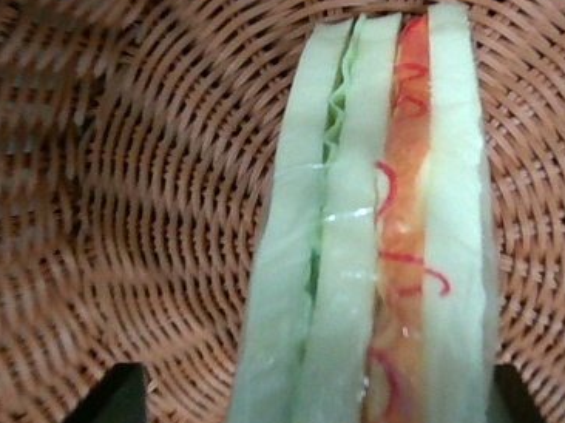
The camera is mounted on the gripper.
From the hand's current position, the sandwich at [369, 345] is to the right.
Pointing the TCP at the sandwich at [369, 345] means moving it in the image up.
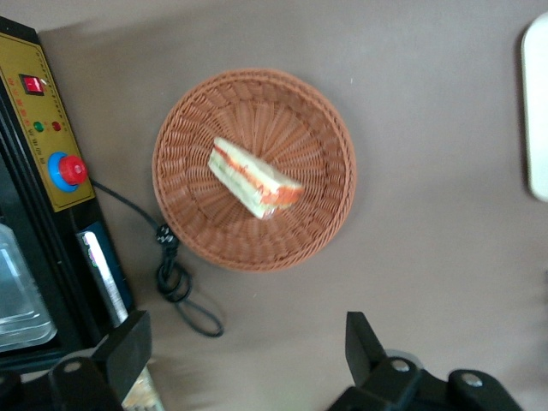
From the hand's current position, the round reddish-brown basket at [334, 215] is to the right.
Pointing the TCP at the sandwich means moving it in the image up.
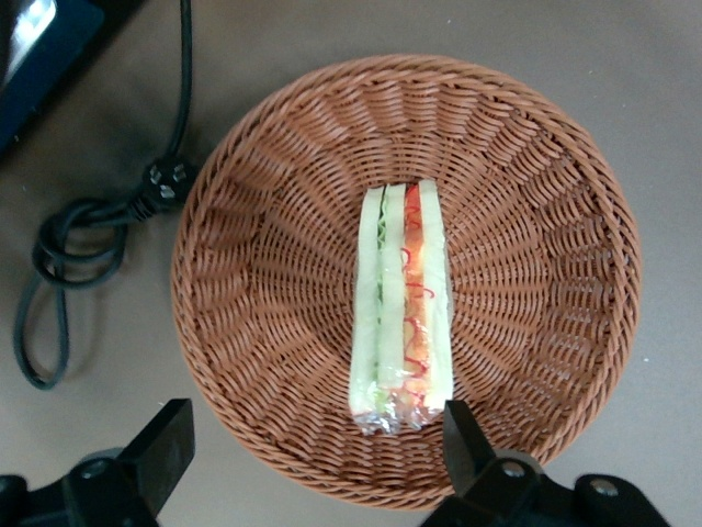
From the hand's current position, the basket at [527, 165] is to the right.
Pointing the TCP at the sandwich at [400, 309] means moving it in the image up.
